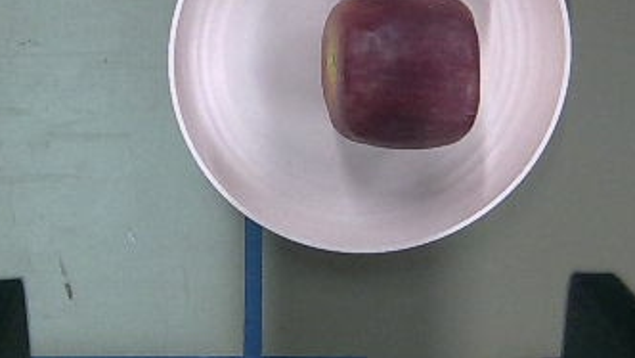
[request] Approach-axis distance from fingertips to the apple, please. (Unit: cm)
[reply] 23.5
[request] How far should the fingers shift up or down, in the wrist frame, to be in line with the apple in cm?
[reply] 0.6 up
[request] For the apple, what's the left/right correction for the gripper in cm?
[reply] 5.6 to the right
